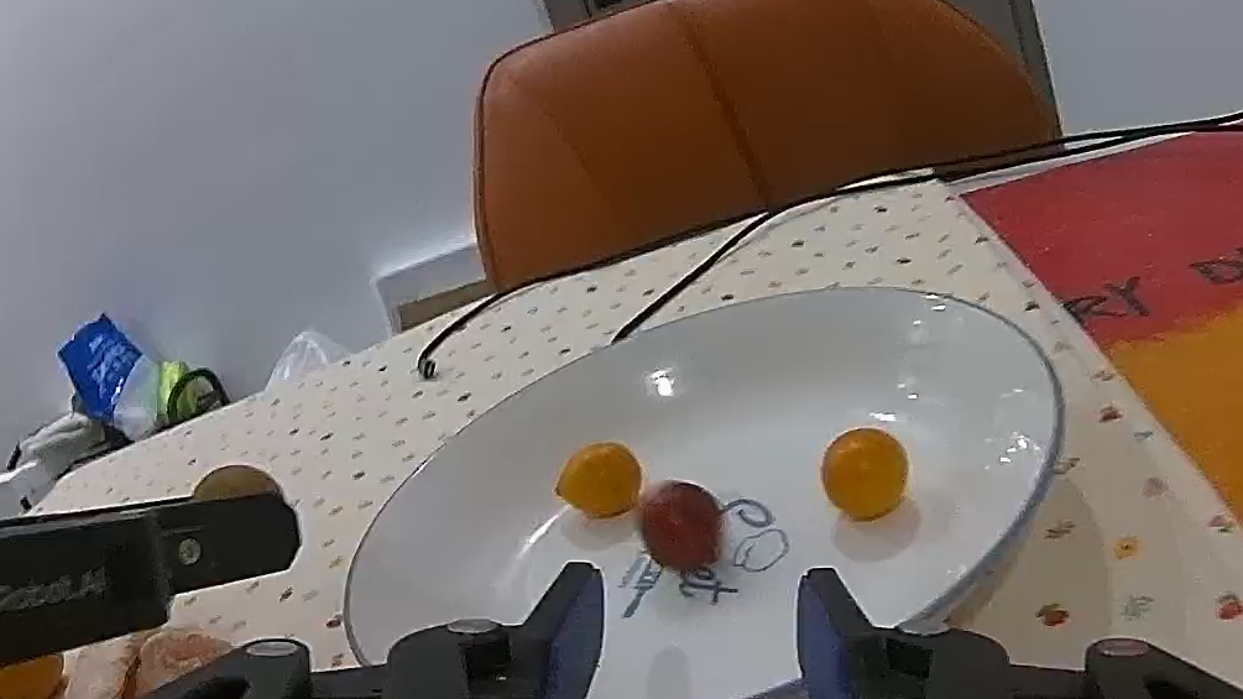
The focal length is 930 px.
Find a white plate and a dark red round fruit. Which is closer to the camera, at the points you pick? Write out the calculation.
White plate: at (734, 401), depth ≈ 32.7 cm
Dark red round fruit: at (679, 518), depth ≈ 24.9 cm
Compare the depths: 24.9 < 32.7
Answer: dark red round fruit
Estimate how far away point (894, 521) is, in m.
0.251
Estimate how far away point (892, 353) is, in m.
0.299
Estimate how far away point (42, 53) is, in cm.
160.4
